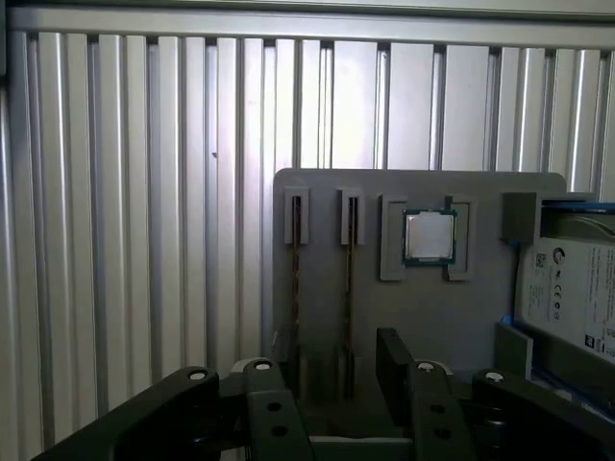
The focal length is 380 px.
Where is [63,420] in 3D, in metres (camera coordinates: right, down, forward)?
(-0.180, 0.137, 0.277)

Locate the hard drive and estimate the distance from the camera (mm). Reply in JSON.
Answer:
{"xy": [576, 288], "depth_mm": 210}

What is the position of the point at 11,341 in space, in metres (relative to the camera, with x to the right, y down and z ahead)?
(-0.215, 0.077, 0.271)

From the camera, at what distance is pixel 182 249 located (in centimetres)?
26.9

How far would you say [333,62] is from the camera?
10.28 inches

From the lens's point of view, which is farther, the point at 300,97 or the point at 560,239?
the point at 300,97

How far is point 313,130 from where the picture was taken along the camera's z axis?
0.26 meters

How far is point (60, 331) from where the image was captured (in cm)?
27.1

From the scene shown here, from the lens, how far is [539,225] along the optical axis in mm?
230

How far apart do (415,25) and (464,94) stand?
0.192 feet

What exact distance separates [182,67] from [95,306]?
18.0 cm

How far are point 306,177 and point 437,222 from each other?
0.09m

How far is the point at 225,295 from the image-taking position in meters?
0.27

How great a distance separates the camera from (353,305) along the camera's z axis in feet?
0.87

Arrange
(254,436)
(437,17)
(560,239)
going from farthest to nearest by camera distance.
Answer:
(437,17) → (560,239) → (254,436)

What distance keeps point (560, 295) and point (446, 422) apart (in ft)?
0.61

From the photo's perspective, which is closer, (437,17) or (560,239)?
(560,239)

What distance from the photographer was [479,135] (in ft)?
0.88
